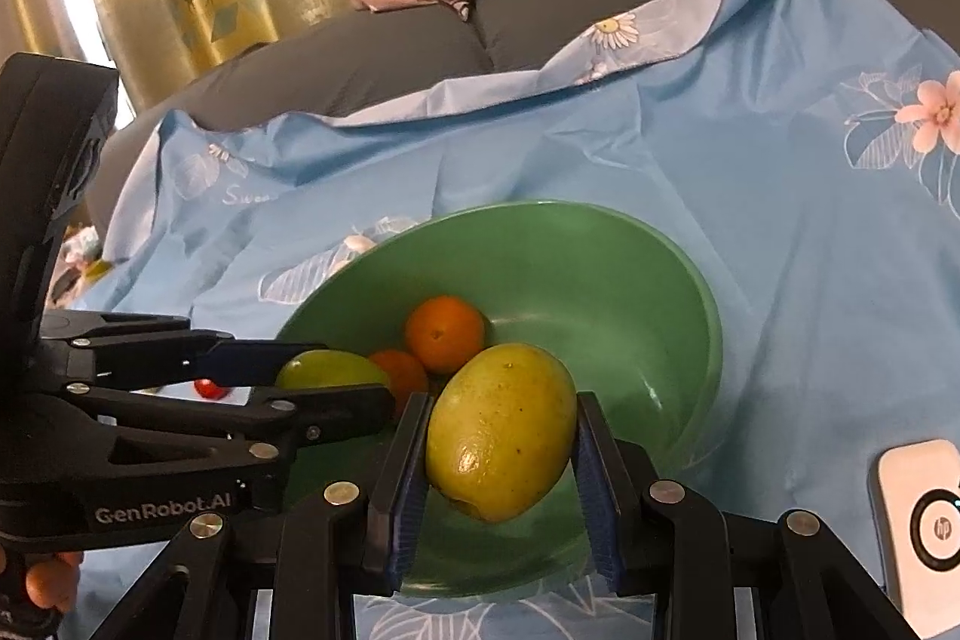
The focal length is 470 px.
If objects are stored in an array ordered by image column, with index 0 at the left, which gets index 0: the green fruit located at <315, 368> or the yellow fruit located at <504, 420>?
The green fruit.
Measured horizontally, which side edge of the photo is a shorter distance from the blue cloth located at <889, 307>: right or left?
Right.
